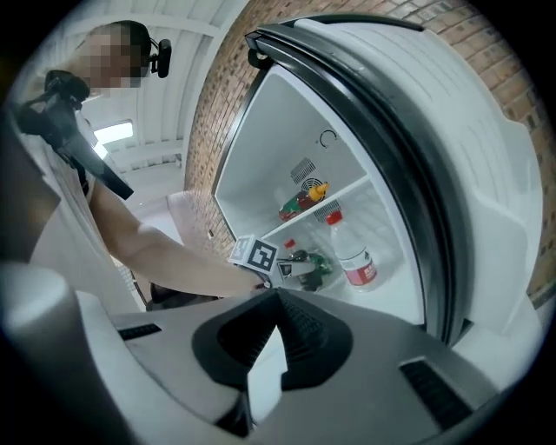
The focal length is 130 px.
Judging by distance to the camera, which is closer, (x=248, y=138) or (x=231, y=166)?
(x=248, y=138)

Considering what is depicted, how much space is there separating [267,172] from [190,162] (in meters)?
1.592

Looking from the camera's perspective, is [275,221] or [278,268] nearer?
[278,268]

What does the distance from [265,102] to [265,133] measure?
73 millimetres

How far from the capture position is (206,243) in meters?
2.046

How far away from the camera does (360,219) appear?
0.311m

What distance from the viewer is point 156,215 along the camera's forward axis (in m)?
3.767

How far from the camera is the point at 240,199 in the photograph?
0.434 meters

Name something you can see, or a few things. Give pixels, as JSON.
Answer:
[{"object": "clear bottle", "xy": [353, 256]}]

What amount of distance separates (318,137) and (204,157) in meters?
1.215

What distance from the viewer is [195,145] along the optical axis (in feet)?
3.900

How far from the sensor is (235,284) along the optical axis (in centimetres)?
23.3

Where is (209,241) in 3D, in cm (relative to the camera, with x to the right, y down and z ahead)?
(-99.7, 29.8, 183.4)

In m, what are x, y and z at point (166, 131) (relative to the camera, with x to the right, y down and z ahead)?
(-1.391, -1.134, 1.173)

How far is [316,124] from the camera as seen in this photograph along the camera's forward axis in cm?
27.3

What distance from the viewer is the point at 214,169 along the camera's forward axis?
1044 millimetres

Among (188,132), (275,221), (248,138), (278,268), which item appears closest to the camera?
(248,138)

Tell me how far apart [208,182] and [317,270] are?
1273mm
